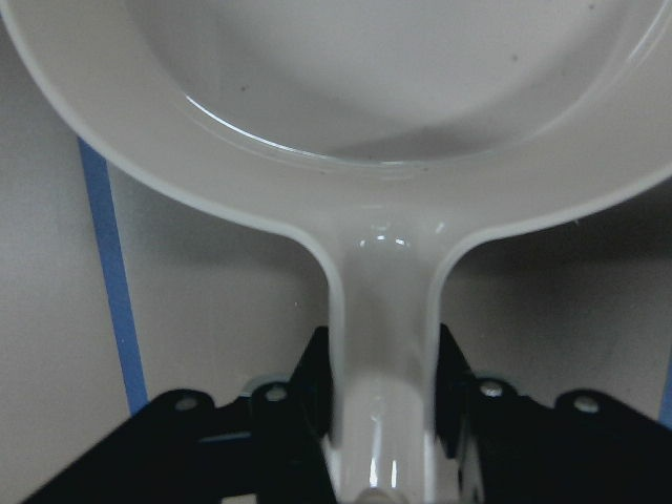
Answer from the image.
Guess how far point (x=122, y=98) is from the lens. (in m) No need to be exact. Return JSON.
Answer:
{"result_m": 0.15}
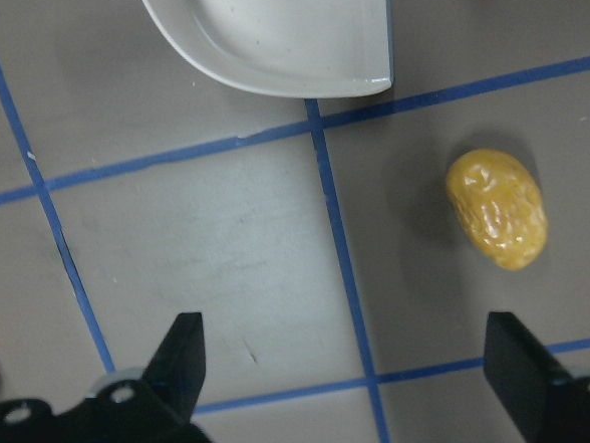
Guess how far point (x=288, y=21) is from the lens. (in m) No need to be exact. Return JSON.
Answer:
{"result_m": 0.35}
